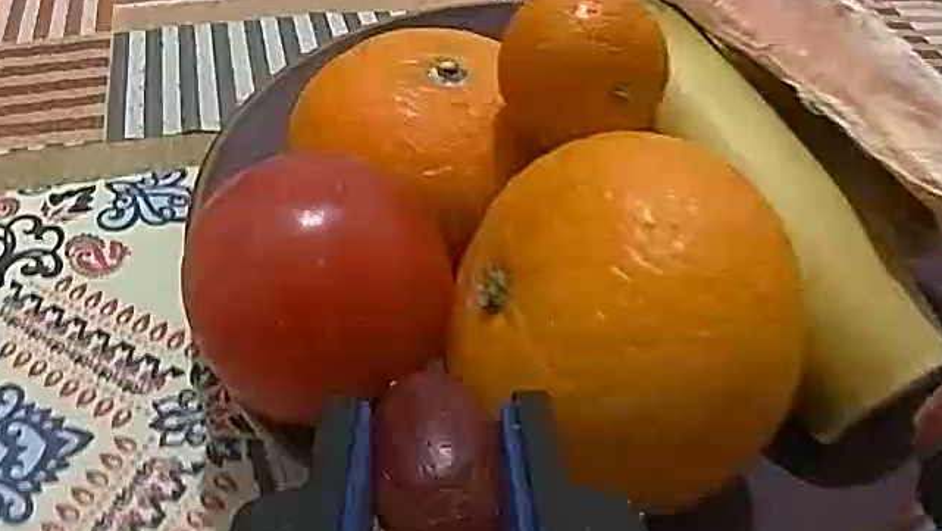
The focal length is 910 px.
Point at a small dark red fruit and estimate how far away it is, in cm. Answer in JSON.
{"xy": [435, 442], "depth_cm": 12.1}
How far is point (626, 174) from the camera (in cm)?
14.3
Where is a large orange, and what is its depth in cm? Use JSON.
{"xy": [631, 275], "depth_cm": 13.2}
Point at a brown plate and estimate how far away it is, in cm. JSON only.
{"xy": [810, 508], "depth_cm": 16.4}
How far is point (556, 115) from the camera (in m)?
0.169
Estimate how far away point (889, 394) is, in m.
0.156
